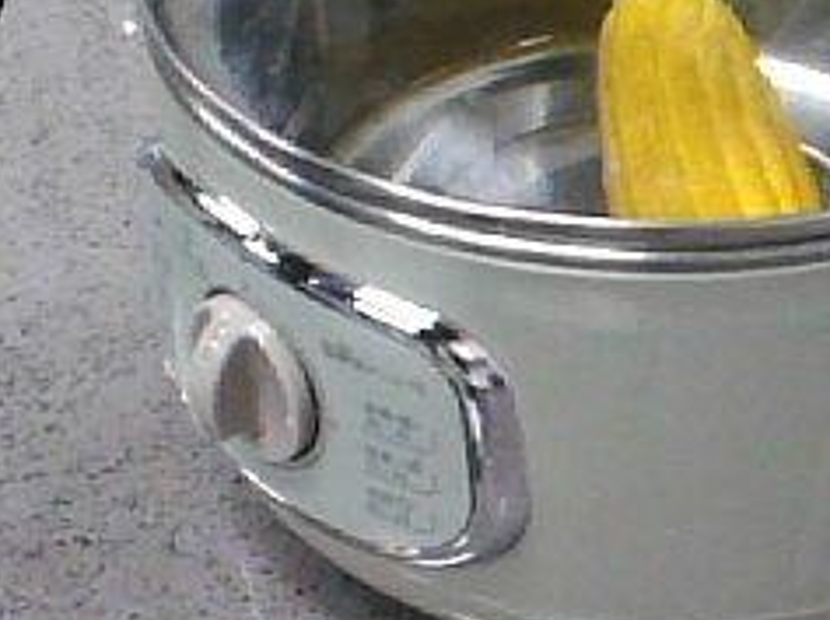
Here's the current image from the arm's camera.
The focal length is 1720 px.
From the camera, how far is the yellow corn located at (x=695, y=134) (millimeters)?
414 millimeters
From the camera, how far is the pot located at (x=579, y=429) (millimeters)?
343 millimeters
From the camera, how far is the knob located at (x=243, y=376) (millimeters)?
369 millimeters
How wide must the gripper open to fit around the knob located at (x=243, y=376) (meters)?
0.037 meters
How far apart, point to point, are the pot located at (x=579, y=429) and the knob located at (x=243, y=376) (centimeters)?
7.6 centimeters
